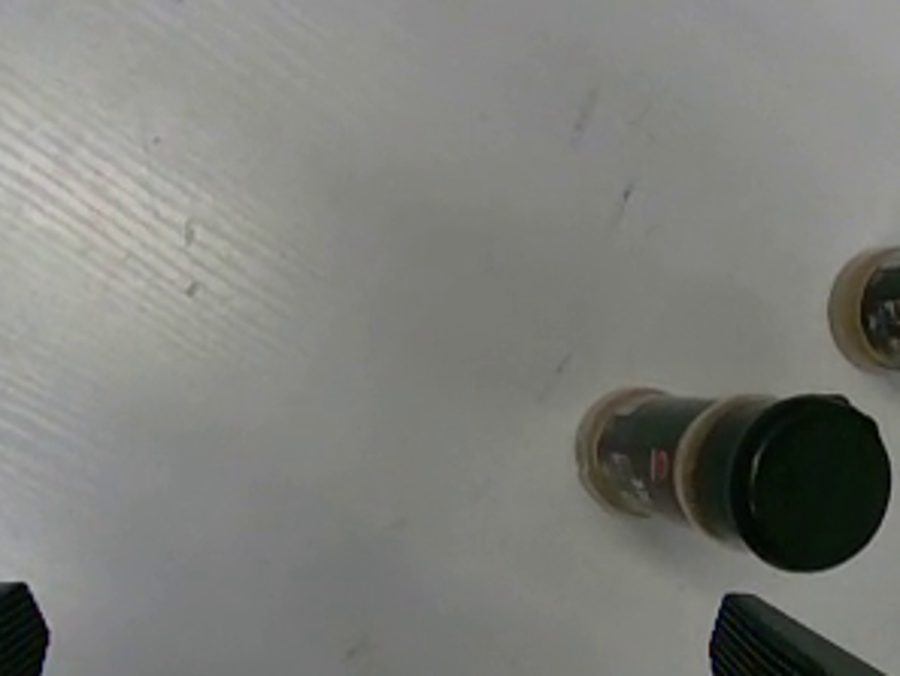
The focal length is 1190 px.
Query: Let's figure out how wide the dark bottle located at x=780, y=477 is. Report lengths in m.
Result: About 0.03 metres, judging by the image.
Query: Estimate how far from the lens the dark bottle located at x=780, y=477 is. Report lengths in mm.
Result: 263 millimetres, roughly.
